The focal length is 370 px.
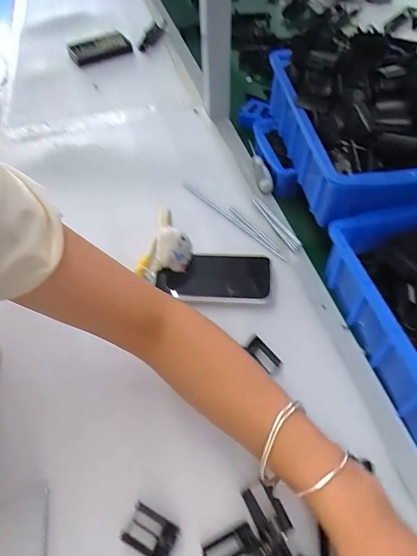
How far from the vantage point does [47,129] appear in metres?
0.683

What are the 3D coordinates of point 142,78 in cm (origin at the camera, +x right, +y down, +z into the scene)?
(-13.6, -41.5, 75.8)

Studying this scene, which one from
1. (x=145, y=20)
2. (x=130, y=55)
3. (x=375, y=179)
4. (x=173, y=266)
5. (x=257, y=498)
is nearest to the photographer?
(x=257, y=498)

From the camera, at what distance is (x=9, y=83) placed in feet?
2.764

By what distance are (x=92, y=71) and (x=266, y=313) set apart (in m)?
0.674

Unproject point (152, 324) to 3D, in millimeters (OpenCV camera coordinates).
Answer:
(-49, 40, 317)

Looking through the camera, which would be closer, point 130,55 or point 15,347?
point 15,347

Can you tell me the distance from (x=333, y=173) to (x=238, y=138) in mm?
292

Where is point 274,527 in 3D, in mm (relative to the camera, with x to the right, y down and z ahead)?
(53, 202, 296)

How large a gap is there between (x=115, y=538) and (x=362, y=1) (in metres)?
1.140

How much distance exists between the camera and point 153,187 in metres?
0.614

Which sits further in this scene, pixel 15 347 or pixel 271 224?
pixel 271 224

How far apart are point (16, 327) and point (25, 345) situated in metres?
0.020

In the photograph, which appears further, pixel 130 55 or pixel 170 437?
pixel 130 55

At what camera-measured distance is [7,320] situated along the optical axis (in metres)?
0.329

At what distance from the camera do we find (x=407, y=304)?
393 mm

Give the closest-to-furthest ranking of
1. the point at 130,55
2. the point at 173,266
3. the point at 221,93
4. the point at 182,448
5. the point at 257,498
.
the point at 257,498, the point at 182,448, the point at 173,266, the point at 221,93, the point at 130,55

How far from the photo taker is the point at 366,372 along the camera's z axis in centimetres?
39.8

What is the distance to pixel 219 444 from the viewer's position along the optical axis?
0.339 m

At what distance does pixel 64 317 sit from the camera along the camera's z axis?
308 millimetres

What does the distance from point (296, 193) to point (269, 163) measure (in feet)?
0.209

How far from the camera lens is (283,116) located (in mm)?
542

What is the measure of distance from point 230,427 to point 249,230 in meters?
0.296
